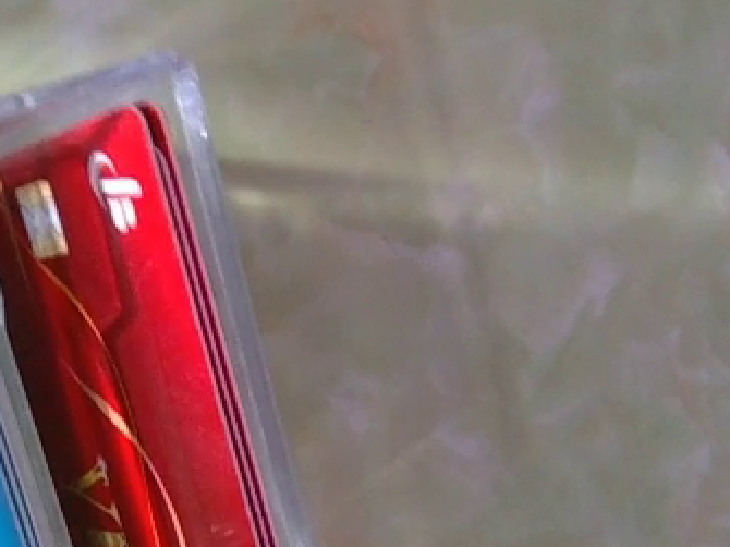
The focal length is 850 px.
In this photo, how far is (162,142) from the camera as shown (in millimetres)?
103

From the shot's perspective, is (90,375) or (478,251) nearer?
(90,375)

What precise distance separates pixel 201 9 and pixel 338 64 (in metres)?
0.029

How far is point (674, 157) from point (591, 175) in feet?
0.061

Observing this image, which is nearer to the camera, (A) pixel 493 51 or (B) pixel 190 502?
(B) pixel 190 502

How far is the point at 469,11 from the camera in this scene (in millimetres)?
177

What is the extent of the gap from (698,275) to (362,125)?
0.080 m

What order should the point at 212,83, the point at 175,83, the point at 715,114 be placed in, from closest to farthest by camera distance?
the point at 175,83 → the point at 212,83 → the point at 715,114

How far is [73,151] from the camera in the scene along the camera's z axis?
11.0cm

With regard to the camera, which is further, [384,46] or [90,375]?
[384,46]

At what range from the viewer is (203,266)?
0.105 m

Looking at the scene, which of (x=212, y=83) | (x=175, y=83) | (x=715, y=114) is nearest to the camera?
(x=175, y=83)

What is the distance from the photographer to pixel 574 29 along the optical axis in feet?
0.598

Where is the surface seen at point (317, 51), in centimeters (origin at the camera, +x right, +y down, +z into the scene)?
(-1.0, -4.3, 17.0)

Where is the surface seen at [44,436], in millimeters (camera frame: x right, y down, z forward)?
(-51, 26, 130)

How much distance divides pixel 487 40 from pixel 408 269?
4.8 cm

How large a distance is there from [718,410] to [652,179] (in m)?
0.053

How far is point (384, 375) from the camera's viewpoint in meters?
0.177

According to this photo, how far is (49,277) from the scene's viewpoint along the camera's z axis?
4.73 inches

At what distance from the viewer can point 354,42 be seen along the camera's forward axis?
17.2 cm

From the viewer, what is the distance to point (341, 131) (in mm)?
172

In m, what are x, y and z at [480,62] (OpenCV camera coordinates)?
(0.022, -0.042, 0.178)

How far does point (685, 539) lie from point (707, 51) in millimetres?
106
